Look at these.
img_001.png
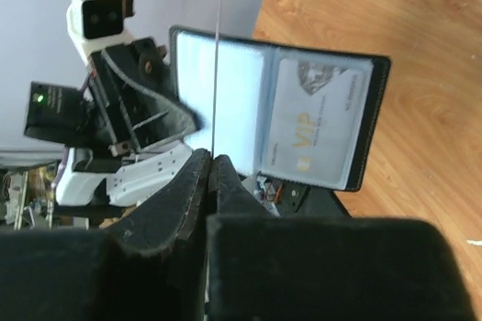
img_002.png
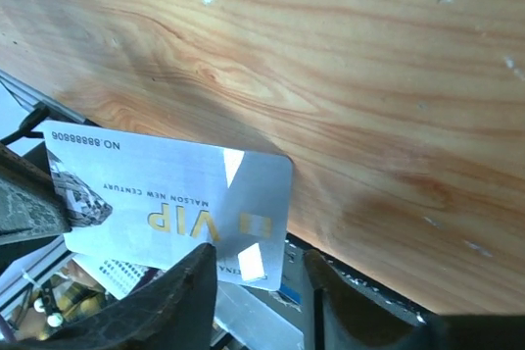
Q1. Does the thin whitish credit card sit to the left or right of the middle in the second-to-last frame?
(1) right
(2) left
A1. (1)

